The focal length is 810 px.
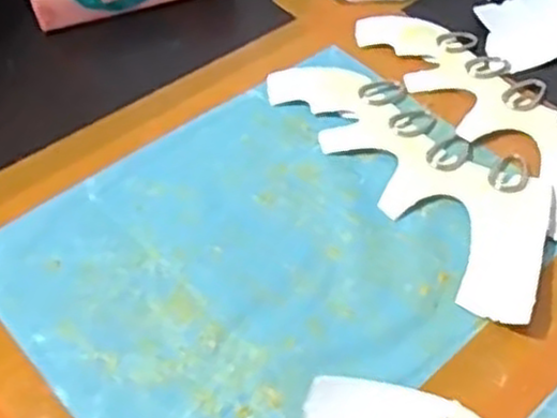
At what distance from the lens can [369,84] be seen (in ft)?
1.598

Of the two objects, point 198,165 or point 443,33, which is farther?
point 443,33

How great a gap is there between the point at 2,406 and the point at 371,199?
19.3cm

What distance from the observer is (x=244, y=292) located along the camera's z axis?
405 millimetres

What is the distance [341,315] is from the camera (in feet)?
1.270

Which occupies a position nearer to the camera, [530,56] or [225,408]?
[225,408]

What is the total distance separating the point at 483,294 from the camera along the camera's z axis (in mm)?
372

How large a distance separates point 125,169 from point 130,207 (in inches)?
1.12

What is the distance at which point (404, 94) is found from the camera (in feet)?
1.583

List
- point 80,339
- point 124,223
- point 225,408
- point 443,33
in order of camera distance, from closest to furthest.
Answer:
point 225,408
point 80,339
point 124,223
point 443,33

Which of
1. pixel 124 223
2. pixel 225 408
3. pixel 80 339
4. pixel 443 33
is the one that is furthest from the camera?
pixel 443 33

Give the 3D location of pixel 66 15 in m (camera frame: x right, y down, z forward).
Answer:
(-0.139, -0.130, 0.564)

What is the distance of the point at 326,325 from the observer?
1.260 feet

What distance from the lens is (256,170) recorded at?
461 millimetres

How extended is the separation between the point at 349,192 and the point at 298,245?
43mm

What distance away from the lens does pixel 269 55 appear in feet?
1.733

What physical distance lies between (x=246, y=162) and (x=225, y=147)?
0.061 feet

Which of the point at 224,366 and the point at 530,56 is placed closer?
the point at 224,366

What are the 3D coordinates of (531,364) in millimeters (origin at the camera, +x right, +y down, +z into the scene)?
(112, 70, 353)

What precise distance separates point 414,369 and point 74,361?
0.501 ft

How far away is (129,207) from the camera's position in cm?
45.4

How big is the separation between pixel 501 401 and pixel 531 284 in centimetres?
5.7

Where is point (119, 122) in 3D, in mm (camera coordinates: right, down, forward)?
(-92, -52, 502)
